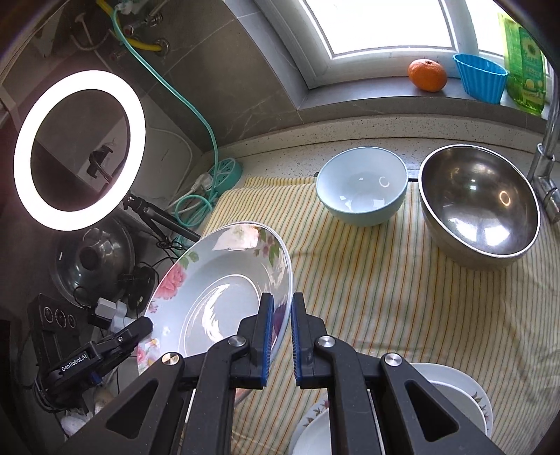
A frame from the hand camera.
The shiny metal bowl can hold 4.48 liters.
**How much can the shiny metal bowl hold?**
The shiny metal bowl can hold 4.48 liters.

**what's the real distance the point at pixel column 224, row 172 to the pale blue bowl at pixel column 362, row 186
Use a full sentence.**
The vector from the point at pixel column 224, row 172 to the pale blue bowl at pixel column 362, row 186 has a length of 36.3 cm.

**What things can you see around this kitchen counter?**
Bowls, plates, striped cloth, ring light, orange fruit, blue cup, green bottle, faucet, cables, black gripper.

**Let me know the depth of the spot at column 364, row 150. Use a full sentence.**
The picture puts the spot at column 364, row 150 at a depth of 24.4 cm.

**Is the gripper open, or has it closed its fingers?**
The gripper's black fingers are open, with a gap between them.

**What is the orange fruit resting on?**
The orange fruit is resting on the windowsill.

